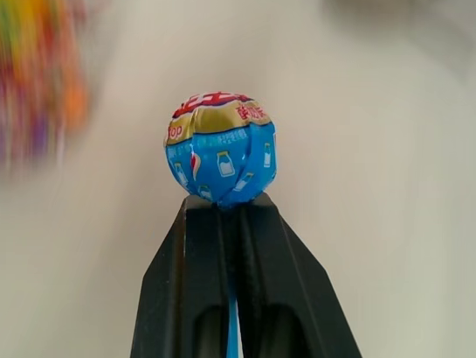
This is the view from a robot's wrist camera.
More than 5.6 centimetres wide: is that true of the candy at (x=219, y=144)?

No

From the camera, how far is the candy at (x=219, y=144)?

In this image, the depth of the candy at (x=219, y=144) is roughly 7 centimetres.

